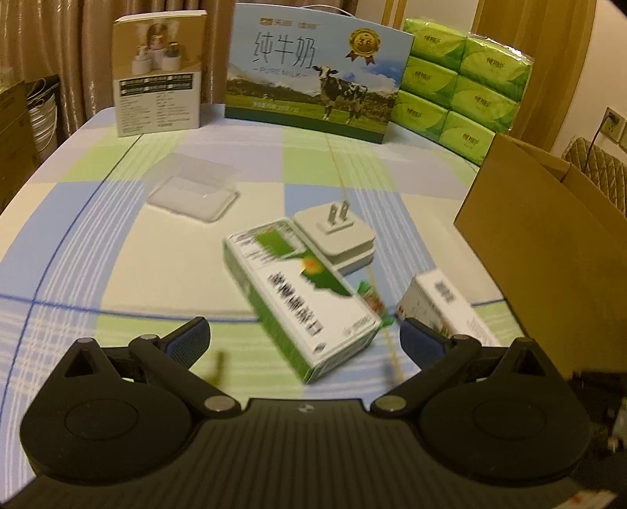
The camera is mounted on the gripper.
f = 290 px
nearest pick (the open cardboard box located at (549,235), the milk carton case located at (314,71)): open cardboard box
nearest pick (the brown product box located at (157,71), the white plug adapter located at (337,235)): white plug adapter
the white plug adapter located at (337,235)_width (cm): 6
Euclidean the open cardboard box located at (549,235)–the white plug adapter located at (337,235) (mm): 189
